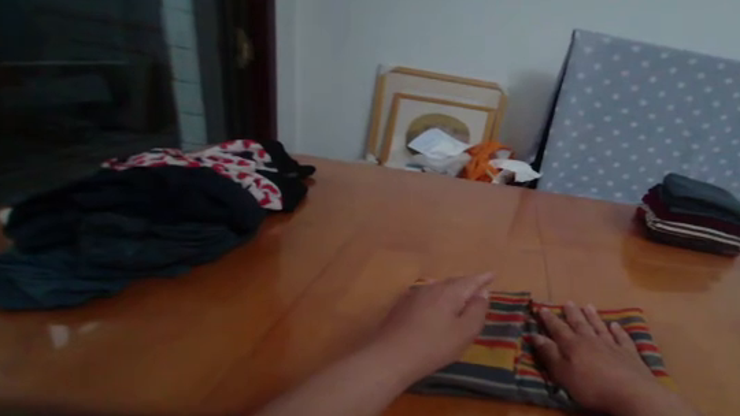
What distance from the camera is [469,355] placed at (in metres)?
0.39

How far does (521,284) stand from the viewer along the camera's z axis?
576 mm

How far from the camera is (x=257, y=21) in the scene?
149.0 centimetres

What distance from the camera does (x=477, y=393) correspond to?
1.231 feet

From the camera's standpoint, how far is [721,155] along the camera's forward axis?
1.30 m

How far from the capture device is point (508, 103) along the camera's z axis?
161.5 centimetres

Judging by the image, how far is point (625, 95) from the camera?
128.8 centimetres

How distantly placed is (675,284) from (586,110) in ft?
3.27

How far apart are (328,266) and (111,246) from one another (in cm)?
22.0

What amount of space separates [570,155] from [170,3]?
4.473 feet

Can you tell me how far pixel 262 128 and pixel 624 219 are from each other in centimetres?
127.0

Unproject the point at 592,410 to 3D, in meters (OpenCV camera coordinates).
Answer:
(0.185, 0.232, 0.334)

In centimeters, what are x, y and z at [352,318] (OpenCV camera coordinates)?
(-1.5, 15.7, 49.5)

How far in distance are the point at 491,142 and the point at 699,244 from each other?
996 millimetres

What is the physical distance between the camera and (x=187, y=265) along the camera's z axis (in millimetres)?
620

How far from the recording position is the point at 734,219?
62.4cm

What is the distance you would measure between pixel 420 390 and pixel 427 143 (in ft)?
4.64

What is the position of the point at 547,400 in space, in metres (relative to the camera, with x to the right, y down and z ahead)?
(0.154, 0.229, 0.360)
